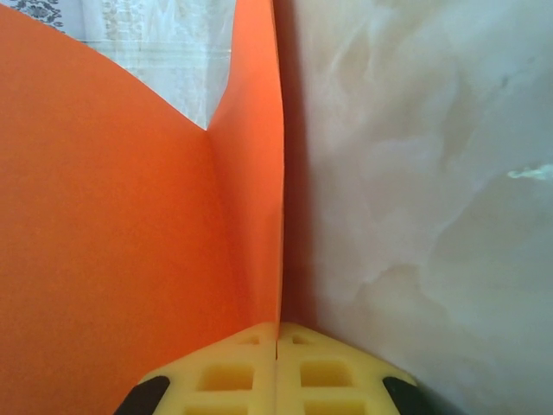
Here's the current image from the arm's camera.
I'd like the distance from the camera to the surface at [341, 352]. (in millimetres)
73 millimetres, roughly.
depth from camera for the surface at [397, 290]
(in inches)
Close to 2.5 inches.
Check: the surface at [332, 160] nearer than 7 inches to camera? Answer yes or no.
Yes.
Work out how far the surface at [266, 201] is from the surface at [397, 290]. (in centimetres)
About 4.1 centimetres, straight-line.
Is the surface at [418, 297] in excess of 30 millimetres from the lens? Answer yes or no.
Yes.
